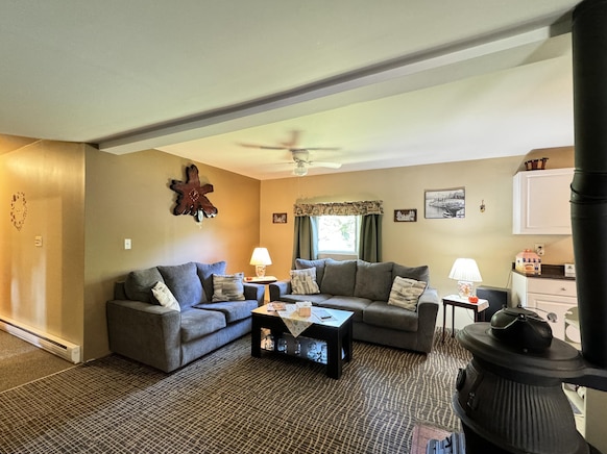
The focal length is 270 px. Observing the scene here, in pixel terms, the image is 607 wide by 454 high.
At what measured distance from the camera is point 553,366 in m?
0.98

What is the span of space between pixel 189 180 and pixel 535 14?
152 inches

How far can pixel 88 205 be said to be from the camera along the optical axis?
9.30 ft

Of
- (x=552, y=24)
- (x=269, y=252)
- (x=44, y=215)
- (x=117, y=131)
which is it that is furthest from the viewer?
(x=269, y=252)

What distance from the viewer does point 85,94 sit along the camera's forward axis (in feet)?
6.04

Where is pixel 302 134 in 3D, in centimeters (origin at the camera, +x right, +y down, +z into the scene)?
(-1, -101, 300)

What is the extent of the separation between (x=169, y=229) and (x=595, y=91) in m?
4.04

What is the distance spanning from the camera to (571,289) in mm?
2991

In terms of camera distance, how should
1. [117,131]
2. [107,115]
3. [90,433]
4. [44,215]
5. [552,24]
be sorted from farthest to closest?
[44,215]
[117,131]
[107,115]
[90,433]
[552,24]

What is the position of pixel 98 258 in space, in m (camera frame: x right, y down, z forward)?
(-2.23, 0.35, 2.90)

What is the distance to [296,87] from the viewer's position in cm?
186

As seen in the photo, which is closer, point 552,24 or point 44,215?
point 552,24

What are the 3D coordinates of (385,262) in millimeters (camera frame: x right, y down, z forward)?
(1250, 556, 4148)

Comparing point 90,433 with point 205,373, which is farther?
point 205,373

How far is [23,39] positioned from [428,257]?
459cm

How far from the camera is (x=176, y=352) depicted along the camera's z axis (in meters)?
2.59

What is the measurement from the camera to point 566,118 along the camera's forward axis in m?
2.55

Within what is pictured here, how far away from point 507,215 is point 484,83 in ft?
8.16

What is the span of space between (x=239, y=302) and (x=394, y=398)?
2.13 m

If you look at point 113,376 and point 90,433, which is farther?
point 113,376

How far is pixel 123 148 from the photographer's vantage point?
2857 millimetres

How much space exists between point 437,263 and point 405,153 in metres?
1.75

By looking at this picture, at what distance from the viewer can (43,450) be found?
1.66 meters
